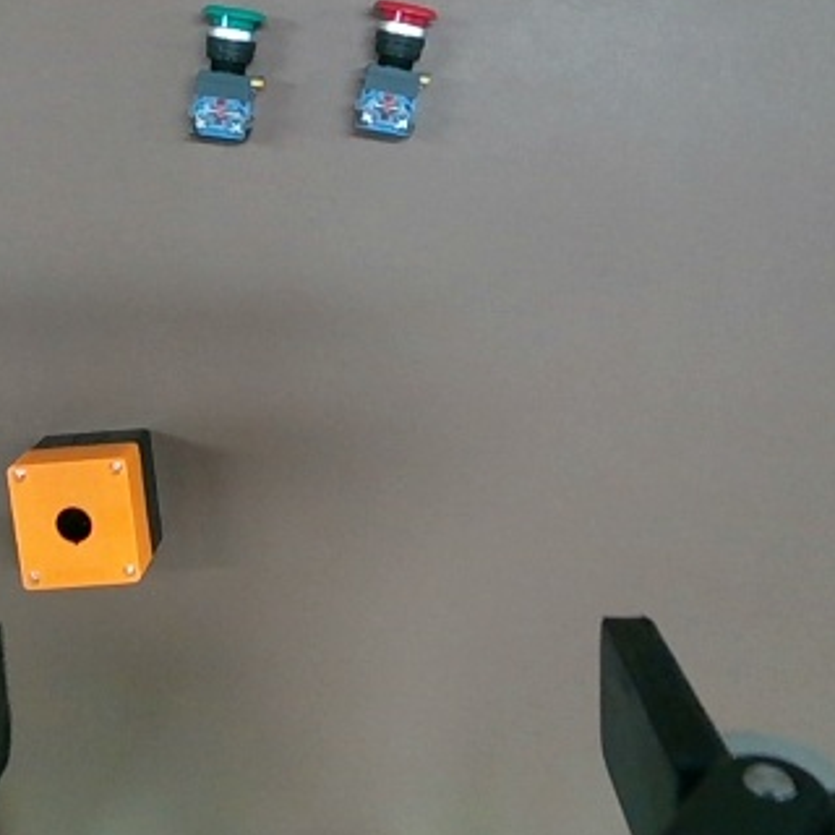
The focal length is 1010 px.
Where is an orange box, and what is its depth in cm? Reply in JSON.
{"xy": [84, 489], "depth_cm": 59.7}
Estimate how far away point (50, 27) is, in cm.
62.4
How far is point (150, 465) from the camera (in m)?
0.649
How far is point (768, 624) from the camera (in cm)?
66.7
